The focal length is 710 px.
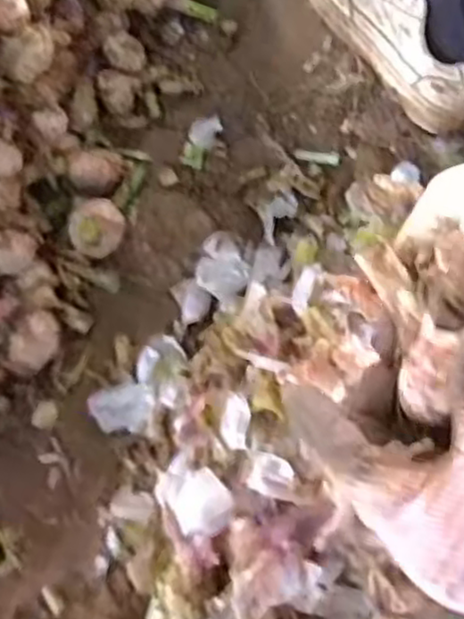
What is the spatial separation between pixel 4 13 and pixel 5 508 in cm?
44.2

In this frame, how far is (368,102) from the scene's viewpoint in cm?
74.5

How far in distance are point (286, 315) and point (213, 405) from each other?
107 mm

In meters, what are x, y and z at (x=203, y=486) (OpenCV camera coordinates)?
(-0.016, 0.128, 0.605)

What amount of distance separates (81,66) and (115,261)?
0.697 feet

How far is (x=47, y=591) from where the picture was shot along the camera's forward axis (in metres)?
0.72

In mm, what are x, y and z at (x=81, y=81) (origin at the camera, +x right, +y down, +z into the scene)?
(-157, -239, 738)

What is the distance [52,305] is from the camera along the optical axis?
2.443 feet

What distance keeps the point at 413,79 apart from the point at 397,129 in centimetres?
6.1

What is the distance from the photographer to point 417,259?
331 millimetres

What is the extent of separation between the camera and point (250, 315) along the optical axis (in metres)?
0.69

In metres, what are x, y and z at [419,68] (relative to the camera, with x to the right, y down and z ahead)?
(0.184, -0.235, 0.649)

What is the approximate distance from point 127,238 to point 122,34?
23.7 centimetres

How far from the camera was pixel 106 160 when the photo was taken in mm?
772

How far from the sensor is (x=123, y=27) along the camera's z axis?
0.79 metres

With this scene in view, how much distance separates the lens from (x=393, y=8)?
25.76 inches

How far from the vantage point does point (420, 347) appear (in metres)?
0.32

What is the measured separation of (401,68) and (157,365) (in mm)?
376
